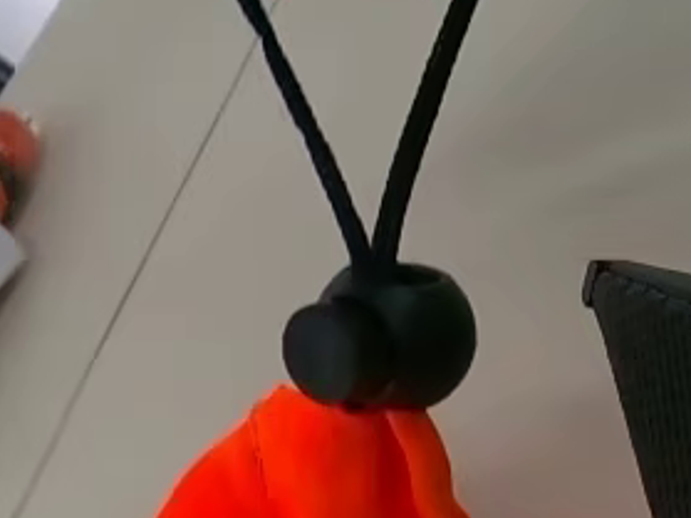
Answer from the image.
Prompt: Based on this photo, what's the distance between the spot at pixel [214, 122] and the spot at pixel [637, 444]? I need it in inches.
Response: roughly 11 inches

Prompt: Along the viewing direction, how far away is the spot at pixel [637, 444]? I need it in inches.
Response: Approximately 4 inches.

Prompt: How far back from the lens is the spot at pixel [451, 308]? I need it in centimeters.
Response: 11 centimeters or so.

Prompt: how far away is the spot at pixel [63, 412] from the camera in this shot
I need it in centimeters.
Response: About 31 centimeters.

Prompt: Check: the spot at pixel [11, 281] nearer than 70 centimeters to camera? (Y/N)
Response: Y.

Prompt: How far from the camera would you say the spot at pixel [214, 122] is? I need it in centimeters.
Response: About 36 centimeters from the camera.

